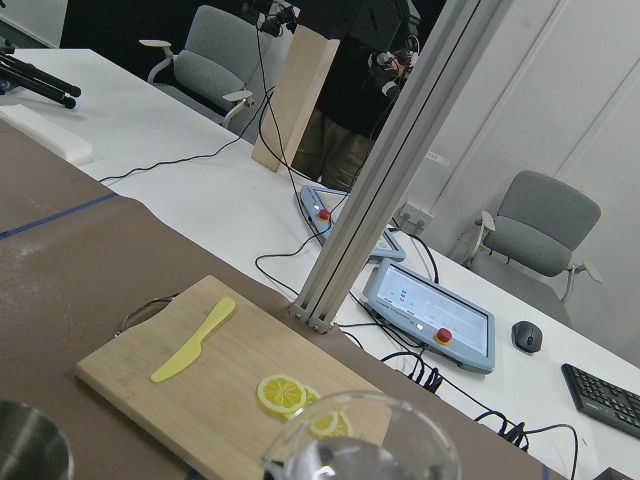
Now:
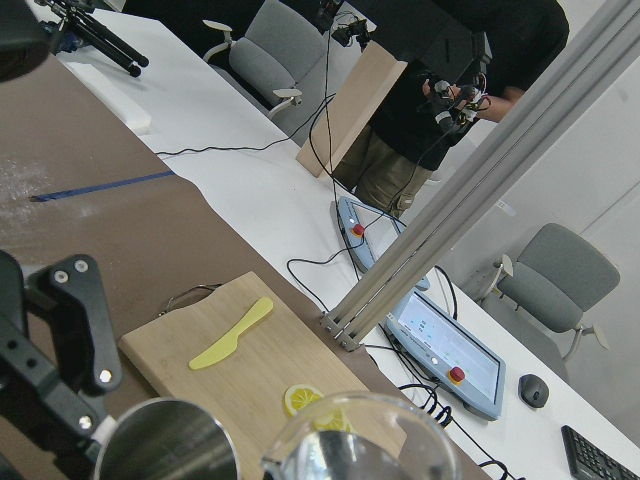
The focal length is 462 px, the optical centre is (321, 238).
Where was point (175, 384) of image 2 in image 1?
[138, 400]
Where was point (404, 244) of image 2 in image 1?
[350, 216]
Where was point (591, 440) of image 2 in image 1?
[593, 373]
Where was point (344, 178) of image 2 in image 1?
[307, 168]
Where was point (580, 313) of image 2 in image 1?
[569, 253]
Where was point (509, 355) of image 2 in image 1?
[497, 307]
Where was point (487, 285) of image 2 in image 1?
[473, 245]
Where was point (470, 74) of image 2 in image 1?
[401, 38]
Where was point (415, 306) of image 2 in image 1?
[393, 278]
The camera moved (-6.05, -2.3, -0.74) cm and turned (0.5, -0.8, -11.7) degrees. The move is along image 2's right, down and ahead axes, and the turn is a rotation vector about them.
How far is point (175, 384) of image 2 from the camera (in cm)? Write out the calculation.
Match in image 1: (138, 400)
Lens distortion: small
Corrected for the turn = (138, 400) rotated by (-0.5, 0.8, 11.7) degrees = (116, 364)
Parallax in x = 116 − 175 = -59 px
Pixels from centre = 116 − 321 = -205 px
Depth = (focal length × move right − pixels from centre × move ahead) / parallax = (462 × (-6.05) − (-205) × (-0.74)) / (-59) = (-2795.1 − 151.7) / (-59) = -2946.8 / (-59) = 49.9 cm
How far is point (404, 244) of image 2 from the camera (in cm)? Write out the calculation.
Match in image 1: (350, 216)
Lens distortion: small
Corrected for the turn = (350, 216) rotated by (-0.5, 0.8, 11.7) degrees = (360, 227)
Parallax in x = 360 − 404 = -44 px
Pixels from centre = 360 − 321 = 39 px
Depth = (focal length × move right − pixels from centre × move ahead) / parallax = (462 × (-6.05) − 39 × (-0.74)) / (-44) = (-2795.1 − (-28.86)) / (-44) = -2766.24 / (-44) = 62.9 cm
